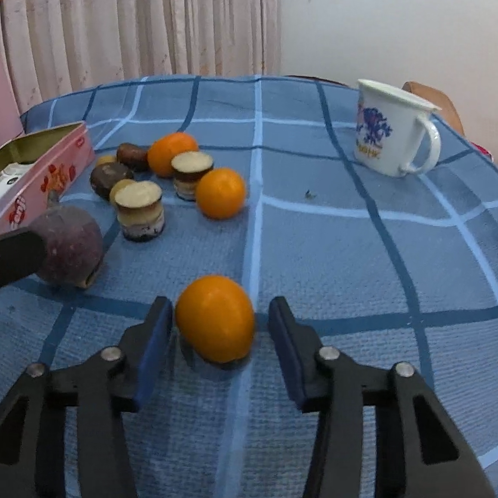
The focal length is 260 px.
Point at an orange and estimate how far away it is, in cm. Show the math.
Location: (215, 318)
Opposite edges: (190, 344), (247, 294)
Apparent size = √((247 - 190)² + (344 - 294)²) = 76 px
True size ≈ 3.2 cm
Distance = focal length × true size / apparent size = 260 × 3.2 / 76 = 10.9 cm
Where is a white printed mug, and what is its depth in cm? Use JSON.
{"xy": [392, 126], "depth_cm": 20.8}
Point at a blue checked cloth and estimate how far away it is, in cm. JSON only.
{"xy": [440, 272], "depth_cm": 13.9}
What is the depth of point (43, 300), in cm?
13.8
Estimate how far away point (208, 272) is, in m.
0.155
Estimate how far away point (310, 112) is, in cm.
34.5
